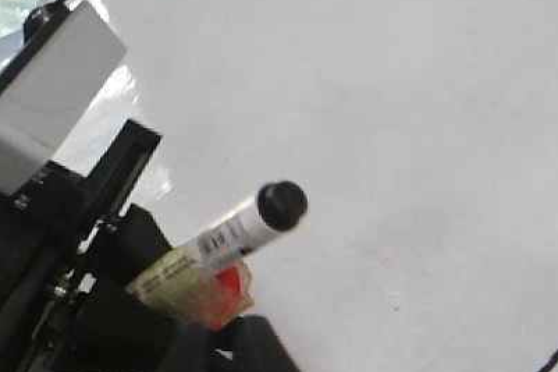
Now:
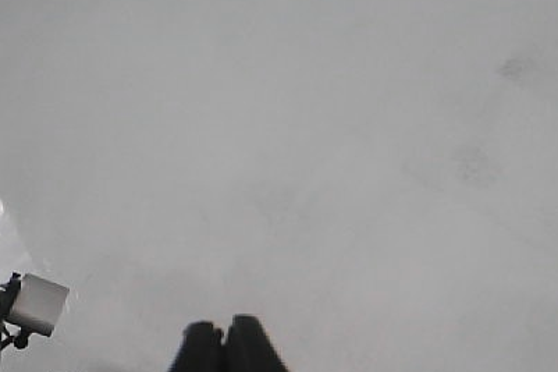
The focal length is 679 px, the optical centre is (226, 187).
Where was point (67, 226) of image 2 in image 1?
[210, 98]
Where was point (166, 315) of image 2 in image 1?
[315, 209]
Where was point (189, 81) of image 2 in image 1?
out of view
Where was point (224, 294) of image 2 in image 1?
[392, 197]
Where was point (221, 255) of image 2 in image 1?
[393, 151]
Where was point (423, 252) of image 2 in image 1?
out of view
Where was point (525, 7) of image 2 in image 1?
out of view
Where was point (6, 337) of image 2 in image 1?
moved
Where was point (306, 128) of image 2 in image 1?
[533, 6]
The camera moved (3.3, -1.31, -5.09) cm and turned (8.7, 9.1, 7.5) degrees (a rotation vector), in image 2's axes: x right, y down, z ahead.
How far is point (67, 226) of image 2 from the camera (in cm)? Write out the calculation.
In image 1: (210, 98)
Lens distortion: small
Without the rotation = (210, 98) rotated by (-8.7, -9.1, -7.5) degrees = (97, 211)
Disparity in x = 97 − 67 = 30 px
Pixels from centre = 97 − 226 = -129 px
Depth = (focal length × move right − pixels from centre × move ahead) ÷ disparity = (679 × 3.3 − (-129) × (-5.09)) ÷ 30 = (2240.7 − 656.61) ÷ 30 = 1584.09 ÷ 30 = 52.8 cm
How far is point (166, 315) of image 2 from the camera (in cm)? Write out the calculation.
In image 1: (315, 209)
Lens distortion: small
Without the rotation = (315, 209) rotated by (-8.7, -9.1, -7.5) degrees = (216, 308)
Disparity in x = 216 − 166 = 50 px
Pixels from centre = 216 − 226 = -10 px
Depth = (focal length × move right − pixels from centre × move ahead) ÷ disparity = (679 × 3.3 − (-10) × (-5.09)) ÷ 50 = (2240.7 − 50.9) ÷ 50 = 2189.8 ÷ 50 = 43.8 cm
